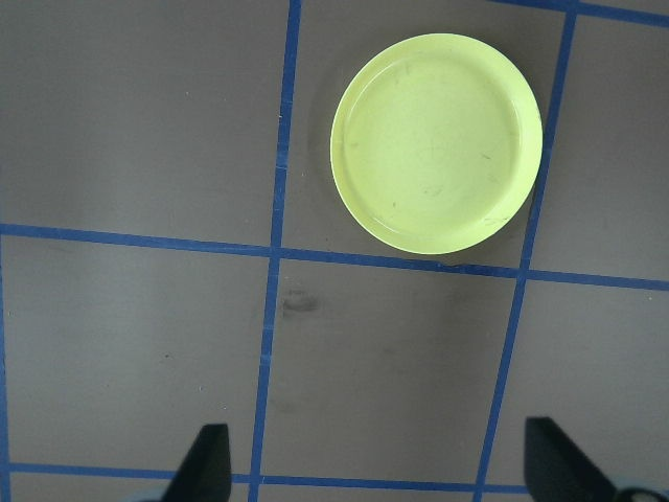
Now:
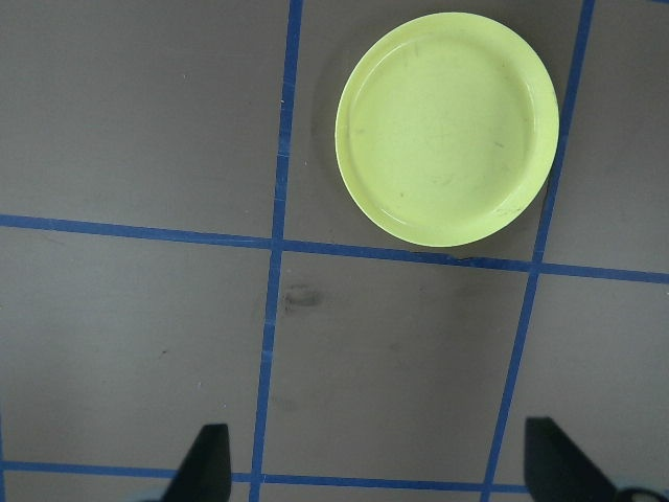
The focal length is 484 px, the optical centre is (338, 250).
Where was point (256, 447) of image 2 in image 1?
[255, 448]
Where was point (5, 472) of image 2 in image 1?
[11, 473]
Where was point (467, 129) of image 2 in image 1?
[456, 142]
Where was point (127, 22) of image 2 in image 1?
[133, 42]
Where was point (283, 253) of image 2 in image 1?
[281, 261]
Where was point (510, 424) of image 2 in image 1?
[501, 425]
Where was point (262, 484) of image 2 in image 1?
[261, 485]
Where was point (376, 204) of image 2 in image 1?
[370, 214]
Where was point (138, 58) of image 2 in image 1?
[144, 76]
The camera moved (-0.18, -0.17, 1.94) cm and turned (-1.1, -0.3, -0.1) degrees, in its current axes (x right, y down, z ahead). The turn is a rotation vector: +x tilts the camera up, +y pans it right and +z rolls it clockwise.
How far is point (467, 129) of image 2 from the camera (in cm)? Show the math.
Match in image 1: (456, 142)
Lens distortion: small
With the camera's turn undone = (456, 142) rotated by (1.1, 0.3, 0.1) degrees = (459, 132)
Disparity in x = 459 - 467 = -8 px, too small to triangulate
Estimated depth: about 40.7 cm
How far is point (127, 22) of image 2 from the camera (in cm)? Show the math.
Match in image 1: (133, 42)
Lens distortion: small
With the camera's turn undone = (133, 42) rotated by (1.1, 0.3, 0.1) degrees = (135, 31)
Disparity in y = 31 - 22 = 9 px, too small to triangulate
Estimated depth: about 37.2 cm
